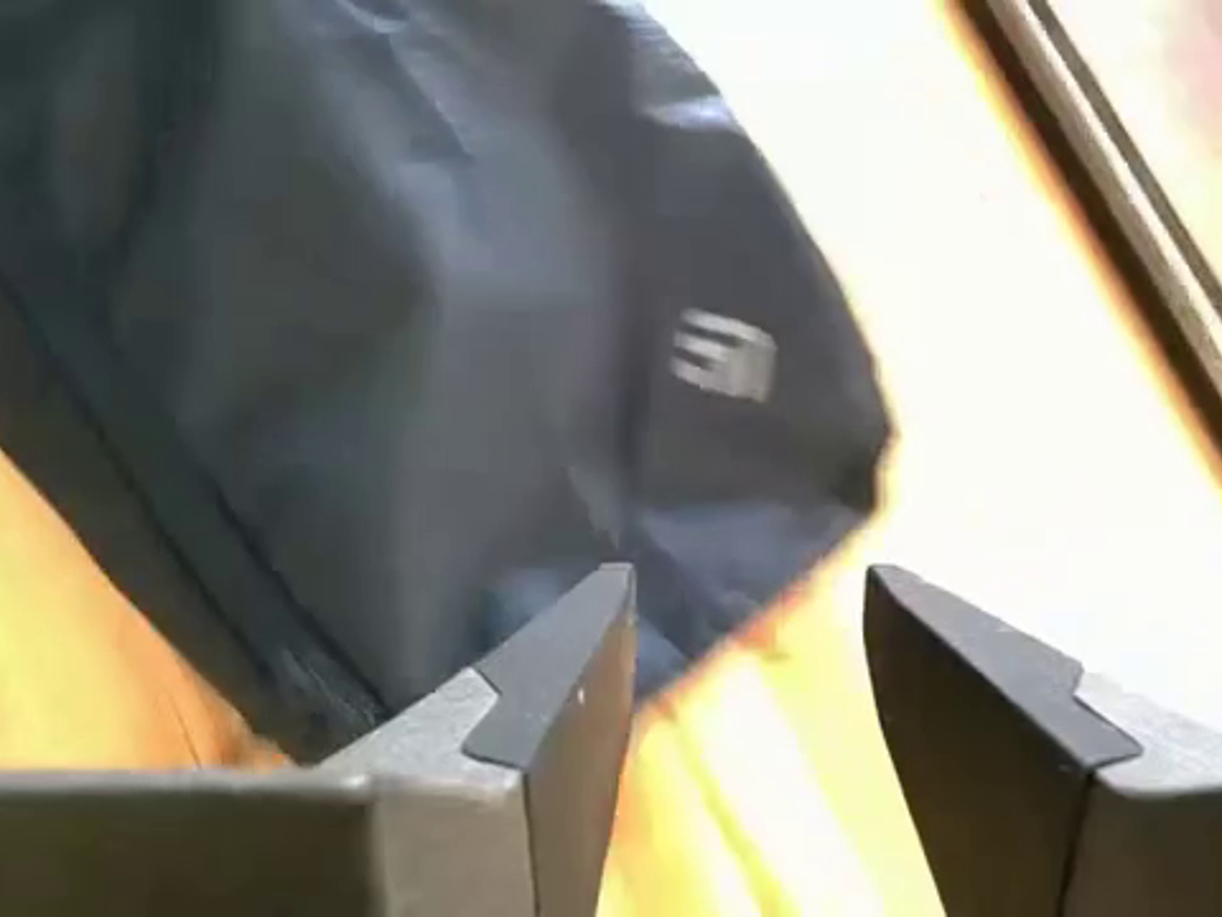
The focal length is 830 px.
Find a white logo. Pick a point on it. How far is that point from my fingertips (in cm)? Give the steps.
Where the fingertips would meet: at (760, 602), depth ~ 10.9 cm
White logo: at (721, 360), depth ~ 25.5 cm
Forward = object depth - fingertip depth = 25.5 - 10.9 = 14.6 cm
Right of the fingertips ~ 0.2 cm
Down from the fingertips ~ -5.0 cm
Total distance = sqrt(forward**2 + right**2 + down**2) = sqrt(14.6**2 + 0.2**2 + (-5.0)**2) = 15.4 cm
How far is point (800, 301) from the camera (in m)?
0.260
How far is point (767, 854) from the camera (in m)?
0.302
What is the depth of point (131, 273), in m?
0.195
